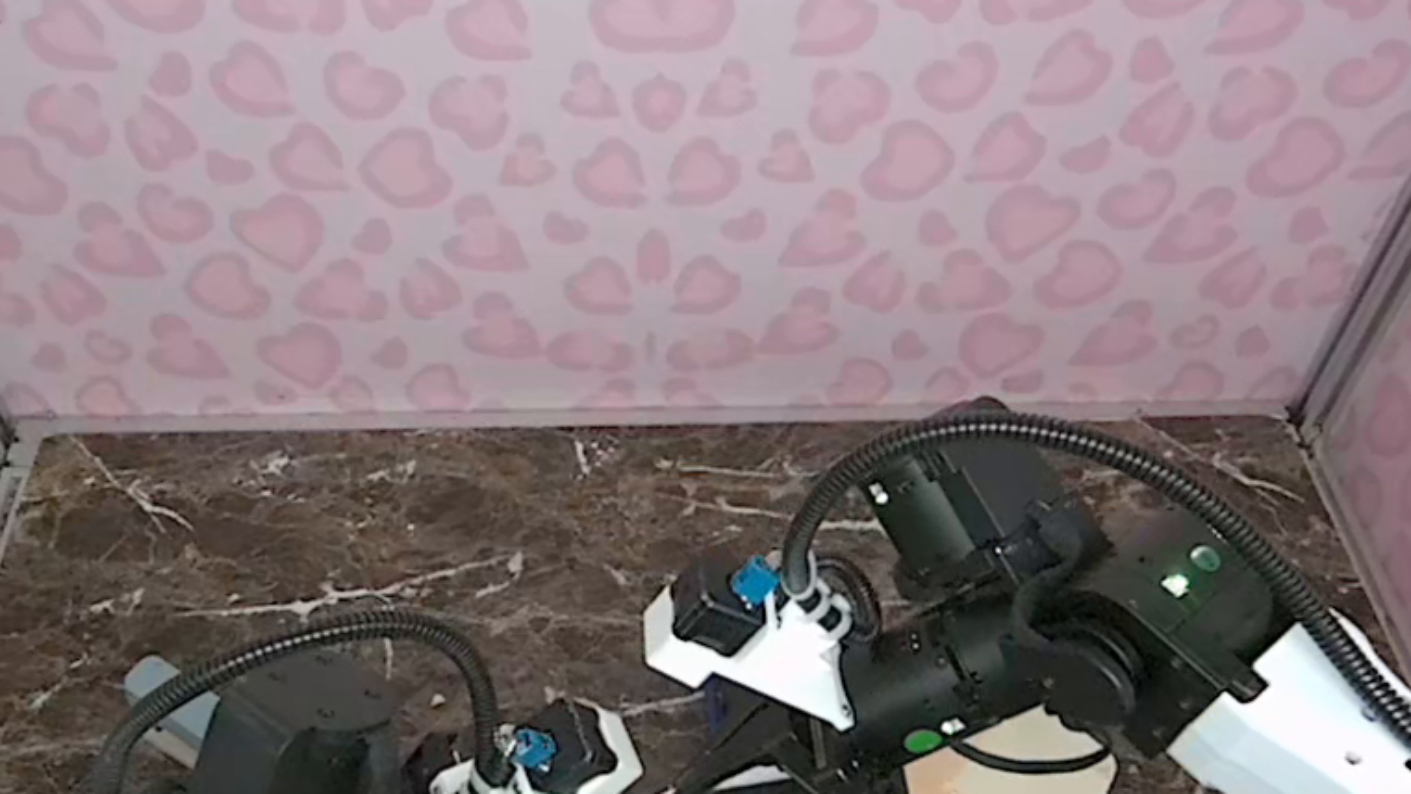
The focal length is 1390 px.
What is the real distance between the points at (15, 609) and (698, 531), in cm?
55.4
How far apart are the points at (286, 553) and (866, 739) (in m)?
0.669
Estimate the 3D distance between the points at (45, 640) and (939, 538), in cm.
78.2
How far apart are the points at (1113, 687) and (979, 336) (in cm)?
78.3
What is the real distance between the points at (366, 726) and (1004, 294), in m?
0.829
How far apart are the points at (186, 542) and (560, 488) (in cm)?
31.6
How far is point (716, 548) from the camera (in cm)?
114.5
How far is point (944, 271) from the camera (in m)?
1.161
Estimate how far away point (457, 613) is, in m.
1.096
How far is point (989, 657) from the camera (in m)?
0.564
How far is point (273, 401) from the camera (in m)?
1.259
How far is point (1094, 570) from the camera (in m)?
0.504
